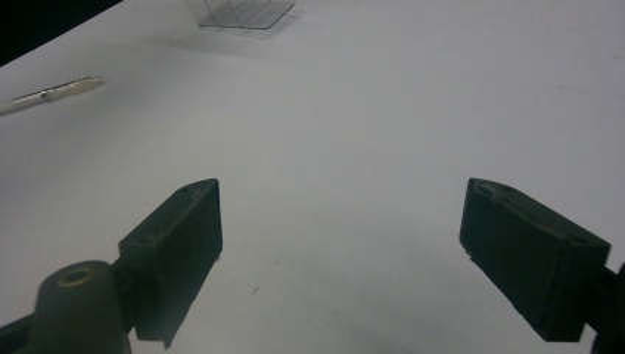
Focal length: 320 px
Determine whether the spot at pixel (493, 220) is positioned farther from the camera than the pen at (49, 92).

no

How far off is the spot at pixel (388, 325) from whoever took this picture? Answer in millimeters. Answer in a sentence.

Measured from the camera, the spot at pixel (388, 325) is 146 millimeters away.

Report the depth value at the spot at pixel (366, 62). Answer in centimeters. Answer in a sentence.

The spot at pixel (366, 62) sits 29.2 centimeters from the camera.

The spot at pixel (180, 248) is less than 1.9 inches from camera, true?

no

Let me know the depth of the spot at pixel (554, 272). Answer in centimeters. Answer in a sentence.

The spot at pixel (554, 272) has a depth from the camera of 6.5 centimeters.

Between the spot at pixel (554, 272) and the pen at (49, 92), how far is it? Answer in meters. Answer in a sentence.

As the crow flies, the pen at (49, 92) to the spot at pixel (554, 272) is 0.453 meters.

